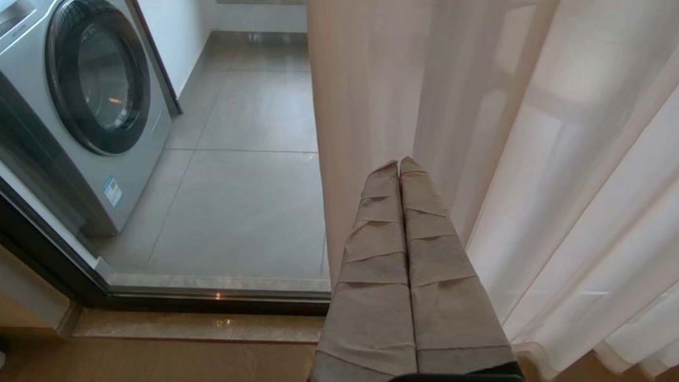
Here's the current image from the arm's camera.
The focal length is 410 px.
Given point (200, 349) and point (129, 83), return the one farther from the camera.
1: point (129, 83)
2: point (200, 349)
1: point (129, 83)
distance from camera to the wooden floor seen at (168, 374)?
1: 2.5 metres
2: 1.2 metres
2: 1.2 metres
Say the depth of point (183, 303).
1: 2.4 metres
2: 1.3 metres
2: 1.3 metres
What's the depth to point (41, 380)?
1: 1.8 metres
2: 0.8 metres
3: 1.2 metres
3: 1.2 metres
